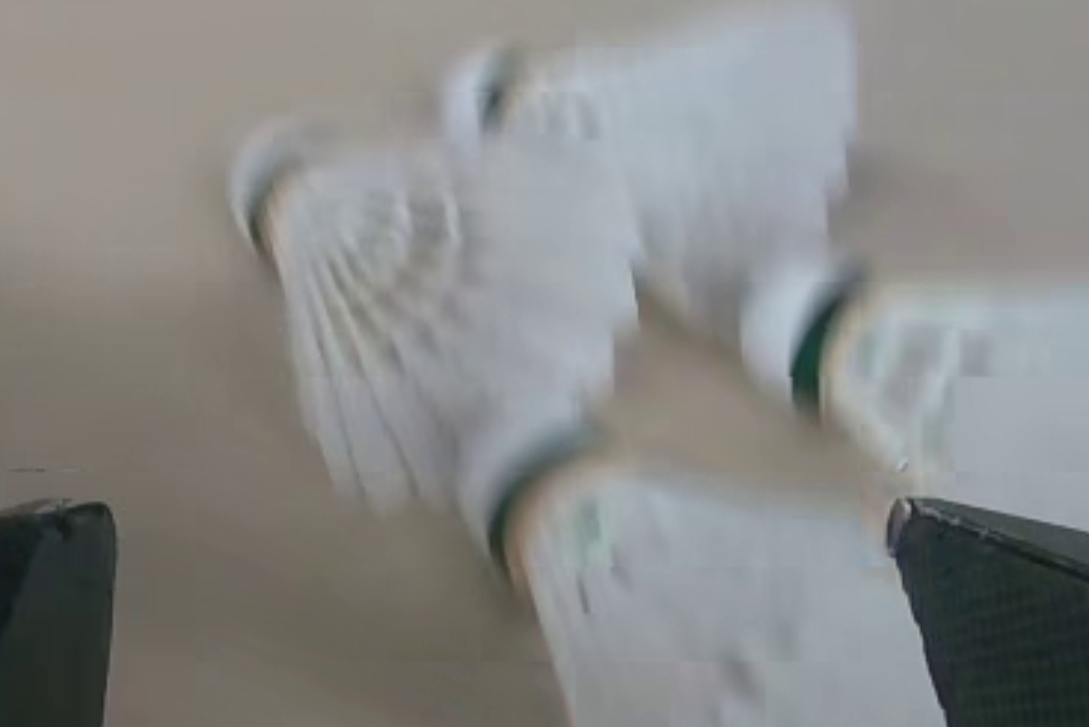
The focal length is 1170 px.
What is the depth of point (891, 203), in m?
0.23
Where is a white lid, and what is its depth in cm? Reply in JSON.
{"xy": [790, 289], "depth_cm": 18.8}
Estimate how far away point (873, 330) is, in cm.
17.9
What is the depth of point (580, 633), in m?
0.16
